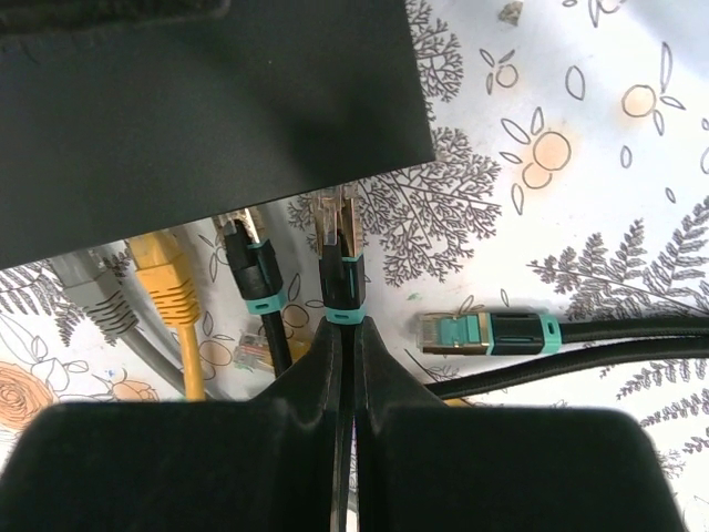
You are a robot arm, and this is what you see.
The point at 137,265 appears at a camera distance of 13cm.
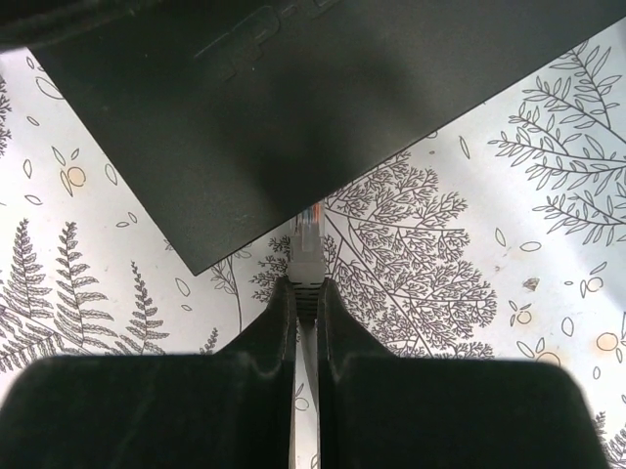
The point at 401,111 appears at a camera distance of 10cm.
